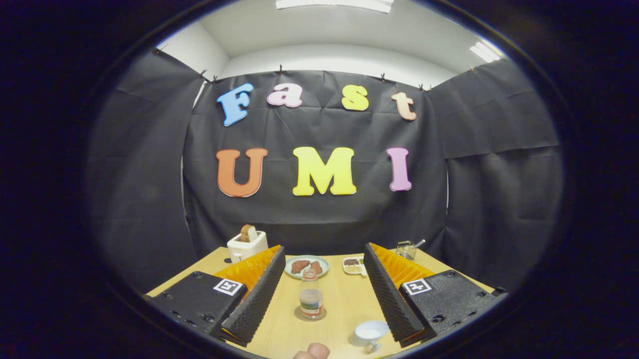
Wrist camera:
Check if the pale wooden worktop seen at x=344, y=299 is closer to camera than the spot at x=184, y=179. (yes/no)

yes

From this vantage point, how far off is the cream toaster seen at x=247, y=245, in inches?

21.1in

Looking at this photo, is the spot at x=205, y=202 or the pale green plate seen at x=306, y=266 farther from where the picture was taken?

the spot at x=205, y=202

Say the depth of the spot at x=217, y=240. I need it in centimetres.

76.5cm

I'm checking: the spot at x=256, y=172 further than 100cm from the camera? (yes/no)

no

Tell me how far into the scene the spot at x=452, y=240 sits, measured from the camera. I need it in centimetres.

86.6cm

